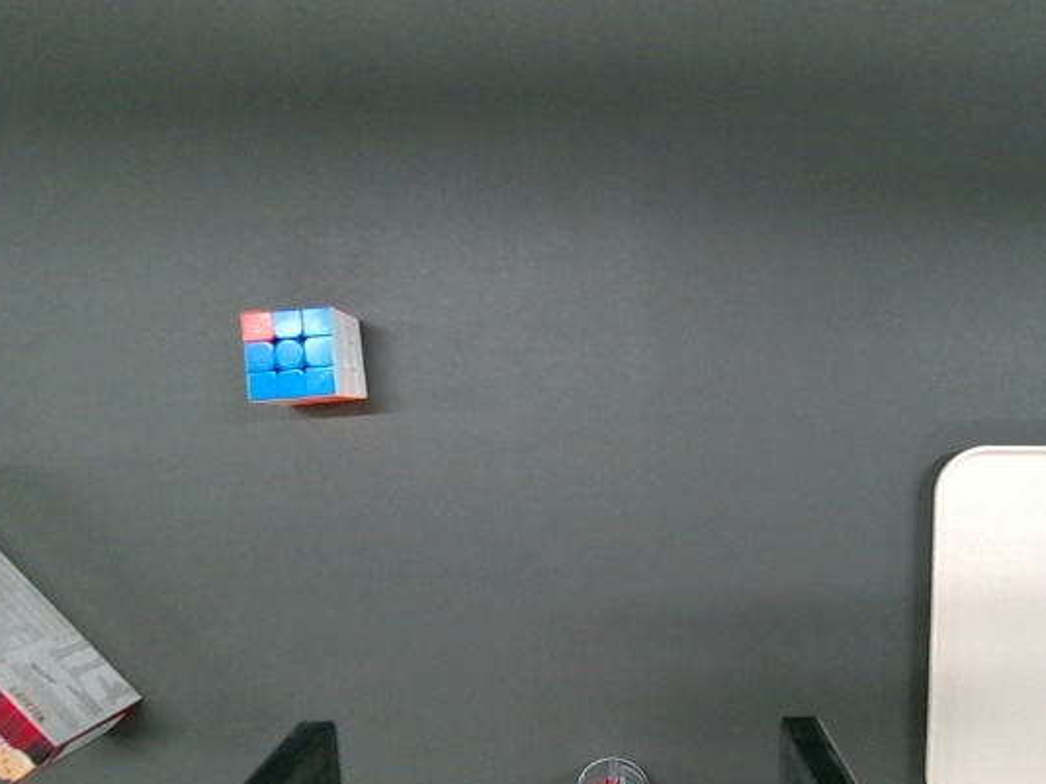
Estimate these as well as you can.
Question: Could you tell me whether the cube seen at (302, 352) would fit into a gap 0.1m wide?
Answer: yes

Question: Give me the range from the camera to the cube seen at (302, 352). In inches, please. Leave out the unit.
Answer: 18.3

